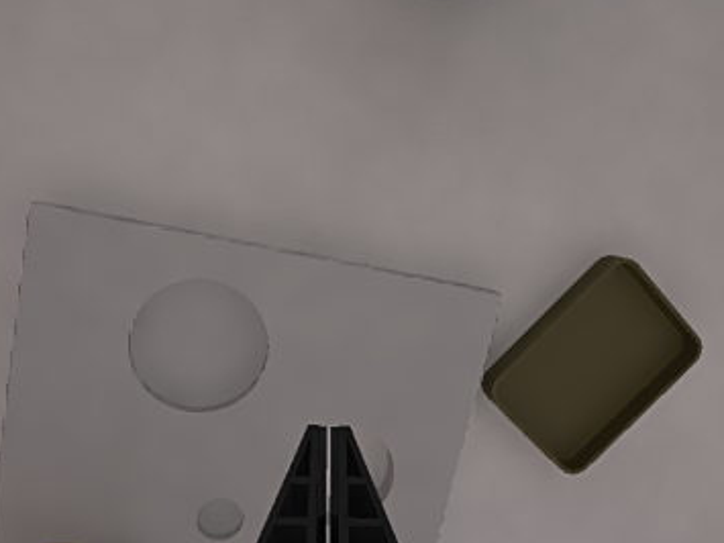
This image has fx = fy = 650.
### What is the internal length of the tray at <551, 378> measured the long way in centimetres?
6.7

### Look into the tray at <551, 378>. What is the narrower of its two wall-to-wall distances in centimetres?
5.0

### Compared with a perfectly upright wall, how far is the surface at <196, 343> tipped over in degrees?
90

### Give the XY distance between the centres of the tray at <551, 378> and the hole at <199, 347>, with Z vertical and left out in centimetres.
14.4

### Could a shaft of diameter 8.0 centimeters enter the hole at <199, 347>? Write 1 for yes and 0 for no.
0

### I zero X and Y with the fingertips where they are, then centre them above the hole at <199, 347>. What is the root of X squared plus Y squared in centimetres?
3.1

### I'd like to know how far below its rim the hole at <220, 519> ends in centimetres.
0.4

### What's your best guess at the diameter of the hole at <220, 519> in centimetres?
1.6

